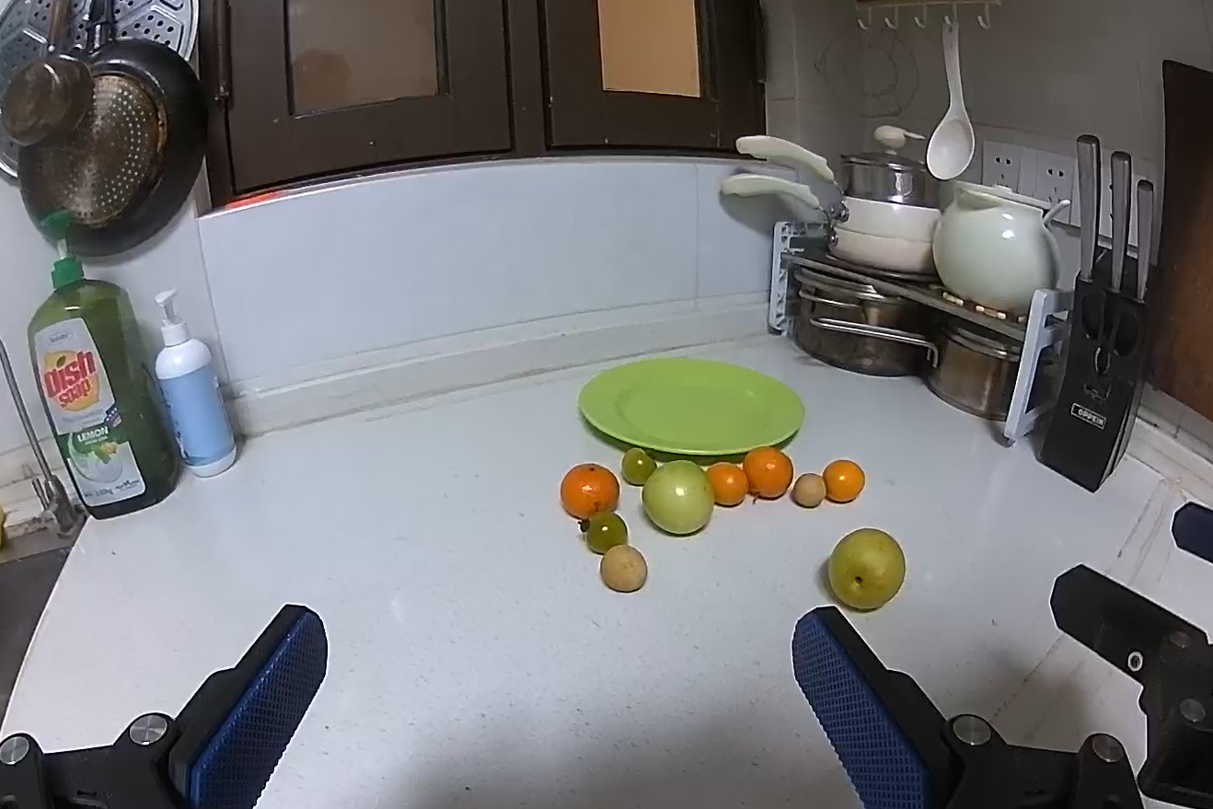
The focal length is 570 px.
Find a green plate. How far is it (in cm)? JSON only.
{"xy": [675, 403], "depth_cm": 56.7}
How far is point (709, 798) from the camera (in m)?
0.211
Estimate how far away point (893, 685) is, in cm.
7.5
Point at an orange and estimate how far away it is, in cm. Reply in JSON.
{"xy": [589, 491], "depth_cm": 39.3}
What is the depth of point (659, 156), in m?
0.649
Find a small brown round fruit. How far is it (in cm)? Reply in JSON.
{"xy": [624, 570], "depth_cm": 33.0}
